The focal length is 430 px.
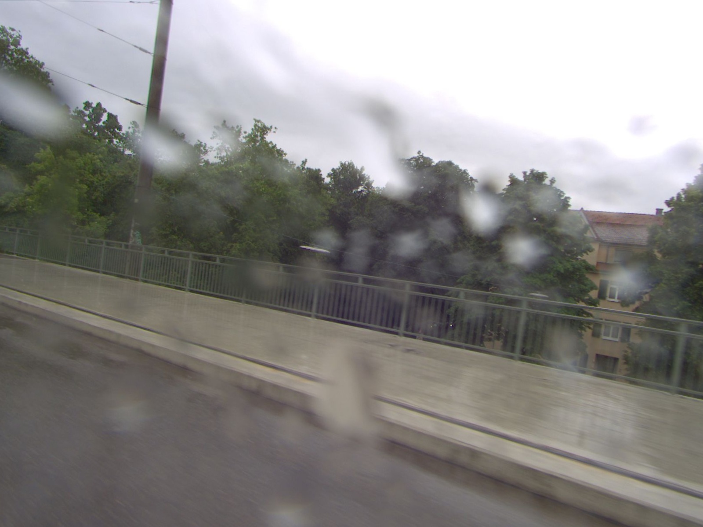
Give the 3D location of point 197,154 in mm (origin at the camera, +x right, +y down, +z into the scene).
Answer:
(-12254, -8316, 35392)

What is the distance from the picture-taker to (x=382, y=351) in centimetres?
733

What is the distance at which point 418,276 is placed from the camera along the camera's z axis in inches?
1472

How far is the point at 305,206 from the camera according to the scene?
3641 cm

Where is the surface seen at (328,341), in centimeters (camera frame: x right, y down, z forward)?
(-40, 134, 778)

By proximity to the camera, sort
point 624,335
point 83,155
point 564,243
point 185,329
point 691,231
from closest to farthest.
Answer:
point 185,329 < point 691,231 < point 564,243 < point 83,155 < point 624,335

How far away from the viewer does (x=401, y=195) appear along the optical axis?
37.5 meters

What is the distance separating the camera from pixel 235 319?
30.3 feet

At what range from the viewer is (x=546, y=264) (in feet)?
89.4

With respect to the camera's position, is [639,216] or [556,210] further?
[639,216]

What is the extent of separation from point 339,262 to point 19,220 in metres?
30.9

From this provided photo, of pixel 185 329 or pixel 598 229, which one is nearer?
pixel 185 329

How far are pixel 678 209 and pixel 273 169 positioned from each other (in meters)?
29.2

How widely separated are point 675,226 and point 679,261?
2.30 meters

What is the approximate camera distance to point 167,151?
35.0m

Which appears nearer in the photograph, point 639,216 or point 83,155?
point 83,155

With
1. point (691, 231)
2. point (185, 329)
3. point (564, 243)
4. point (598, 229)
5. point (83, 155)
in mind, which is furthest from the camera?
point (598, 229)

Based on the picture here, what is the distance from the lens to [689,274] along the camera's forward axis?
945 inches

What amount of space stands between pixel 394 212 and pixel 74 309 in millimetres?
32062

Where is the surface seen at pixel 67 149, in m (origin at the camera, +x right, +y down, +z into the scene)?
(-18.78, -7.23, 29.85)

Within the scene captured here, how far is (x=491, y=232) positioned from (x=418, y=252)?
355 inches

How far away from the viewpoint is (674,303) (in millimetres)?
23638

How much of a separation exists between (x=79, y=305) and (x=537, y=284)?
2343cm
